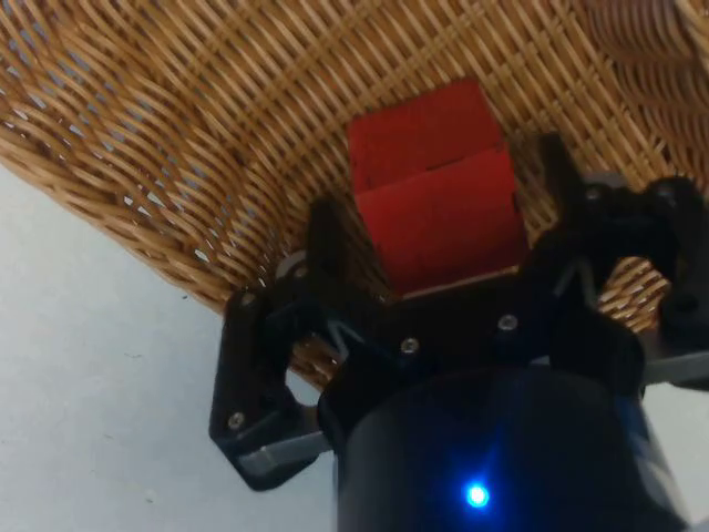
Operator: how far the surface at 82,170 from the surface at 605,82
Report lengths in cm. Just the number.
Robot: 18.9
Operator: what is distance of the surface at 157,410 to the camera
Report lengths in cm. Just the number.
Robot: 37.7
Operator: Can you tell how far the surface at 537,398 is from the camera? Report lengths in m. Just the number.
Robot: 0.113
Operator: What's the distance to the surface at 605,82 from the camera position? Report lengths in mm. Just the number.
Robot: 255
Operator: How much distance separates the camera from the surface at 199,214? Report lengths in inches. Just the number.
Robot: 9.5
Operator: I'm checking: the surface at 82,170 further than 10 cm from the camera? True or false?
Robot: true
